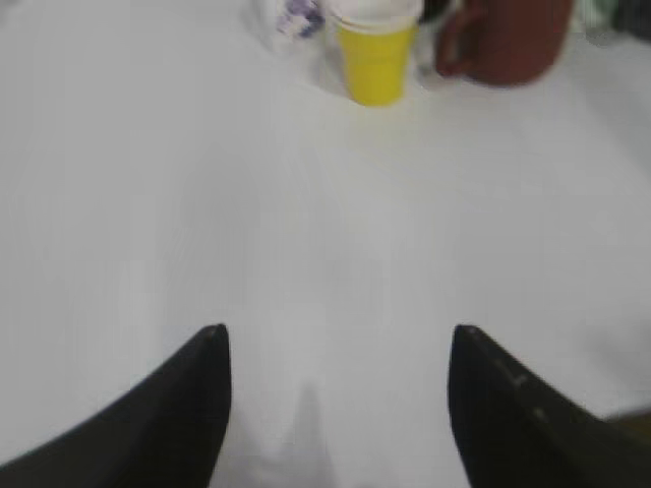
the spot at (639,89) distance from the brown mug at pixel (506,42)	12.4 centimetres
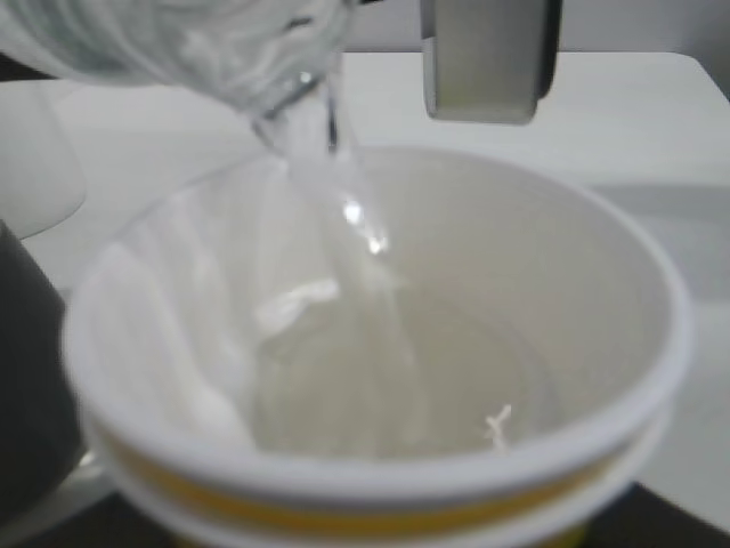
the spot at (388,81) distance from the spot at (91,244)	28.8 centimetres
